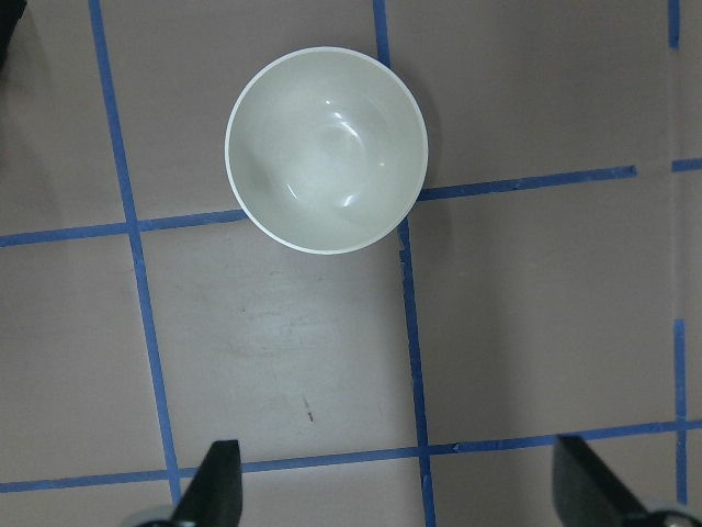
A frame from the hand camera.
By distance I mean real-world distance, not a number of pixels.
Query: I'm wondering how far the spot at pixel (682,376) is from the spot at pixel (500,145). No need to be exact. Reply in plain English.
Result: About 271 millimeters apart.
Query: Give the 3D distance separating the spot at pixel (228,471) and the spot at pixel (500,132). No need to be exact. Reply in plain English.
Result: roughly 383 millimeters
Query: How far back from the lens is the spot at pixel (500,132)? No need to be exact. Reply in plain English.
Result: Around 438 millimeters.
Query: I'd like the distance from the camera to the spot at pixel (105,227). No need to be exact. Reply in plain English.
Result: 455 millimeters.
